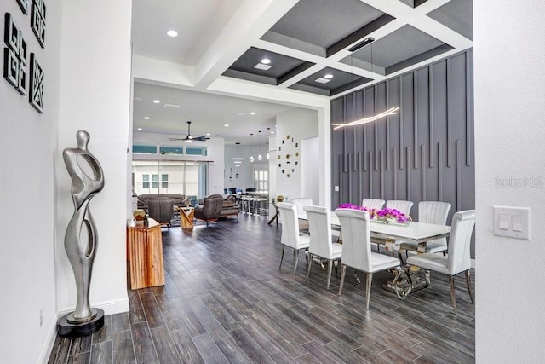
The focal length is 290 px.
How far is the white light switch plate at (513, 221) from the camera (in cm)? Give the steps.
Opposite edges: (492, 222), (530, 222)
True size ≈ 13.1 cm
Apparent size = 530 - 492 = 38 px
Depth = focal length · true size / apparent size = 290 · 13.1 / 38 = 100.0 cm
